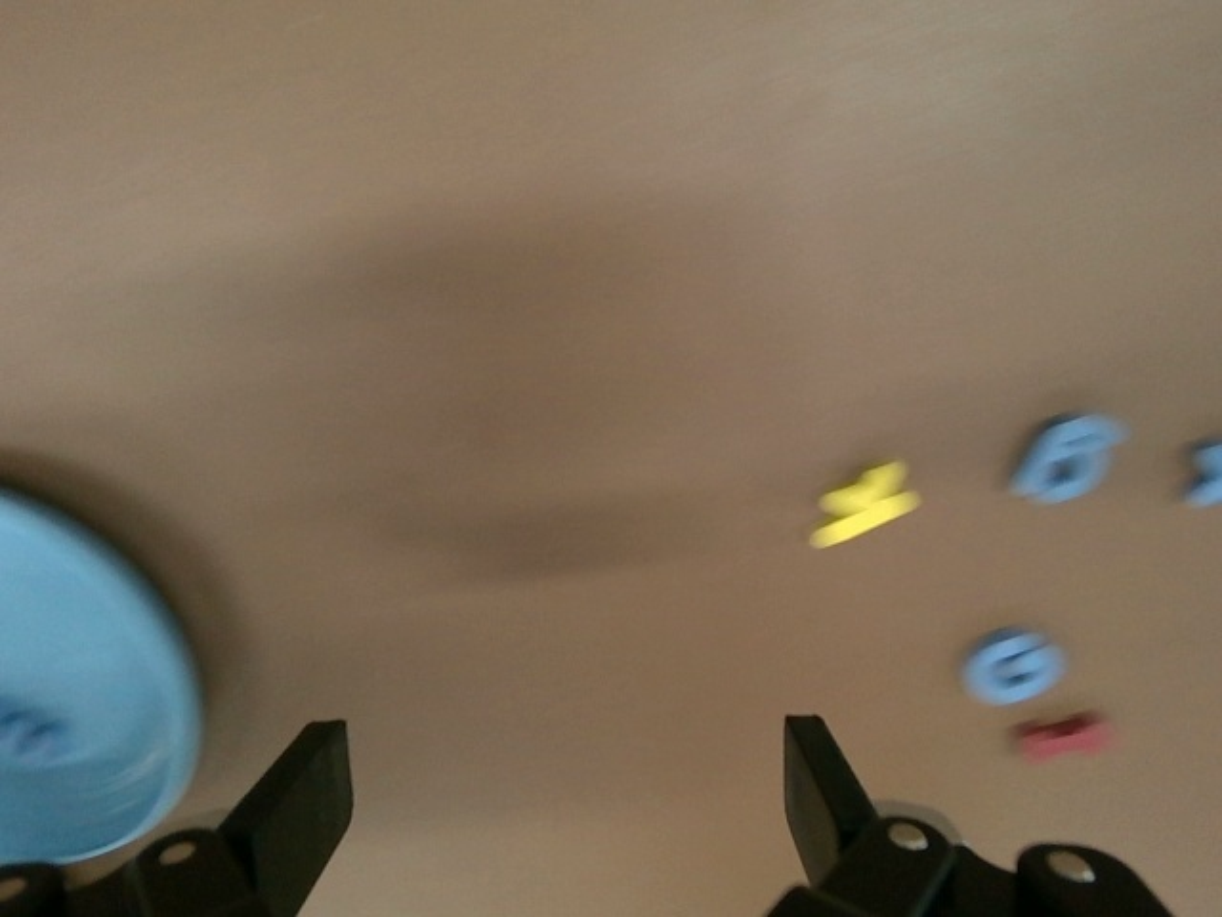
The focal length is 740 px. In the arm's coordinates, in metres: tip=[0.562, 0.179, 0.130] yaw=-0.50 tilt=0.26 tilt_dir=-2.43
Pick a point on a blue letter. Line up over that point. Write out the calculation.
Blue letter: pixel (1066, 459)
Spot straight below the gripper: (614, 493)
Gap right in the image ≈ 0.167 m
Gap up in the image ≈ 0.017 m
Image right, in the arm's axes = (cos(yaw), sin(yaw)) = (cos(-0.50), sin(-0.50)) = (0.878, -0.479)
Image up, in the arm's axes = (-sin(yaw), cos(yaw)) = (0.479, 0.878)
Move = gap right · image right + gap up · image up = 0.167 · (0.878, -0.479) + 0.017 · (0.479, 0.878) = (0.155, -0.065) m
Target = tip + move = (0.562, 0.179) + (0.155, -0.065) = (0.717, 0.114) m
Length of the move = √(0.155² + (-0.065)²) = 0.168 m
Already lined up (within 0.02 m)? 0.168 ≥ 0.02, so no
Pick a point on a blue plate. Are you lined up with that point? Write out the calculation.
Blue plate: pixel (100, 686)
Spot straight below the gripper: (614, 493)
Gap right in the image ≈ -0.234 m
Gap up in the image ≈ -0.096 m
Image right, in the arm's axes = (cos(yaw), sin(yaw)) = (cos(-0.50), sin(-0.50)) = (0.878, -0.479)
Image up, in the arm's axes = (-sin(yaw), cos(yaw)) = (0.479, 0.878)
Move = gap right · image right + gap up · image up = -0.234 · (0.878, -0.479) + (-0.096) · (0.479, 0.878) = (-0.251, 0.028) m
Target = tip + move = (0.562, 0.179) + (-0.251, 0.028) = (0.311, 0.207) m
Length of the move = √((-0.251)² + 0.028²) = 0.253 m
Lined up (within 0.02 m)? 0.253 ≥ 0.02, so no
